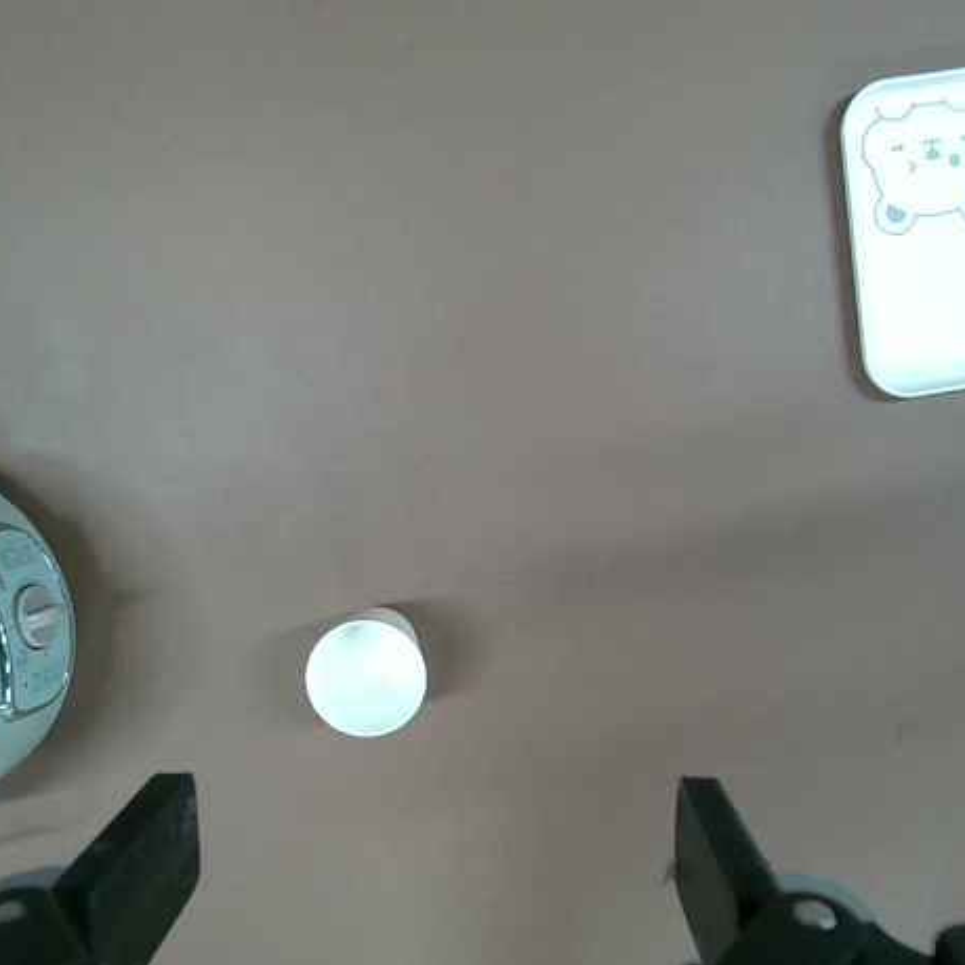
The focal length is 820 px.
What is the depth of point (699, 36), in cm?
56.5
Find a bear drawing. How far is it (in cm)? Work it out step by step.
Pixel: (932, 156)
Opposite edges: (926, 103), (943, 213)
Span in pixels = √((943 - 926)² + (213 - 103)²) = 111 px
Real span ≈ 7.8 cm
Depth = focal length · real span / span in pixels = 820 · 7.8 / 111 = 57.6 cm
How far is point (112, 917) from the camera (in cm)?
11.9
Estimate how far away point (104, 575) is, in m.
0.589
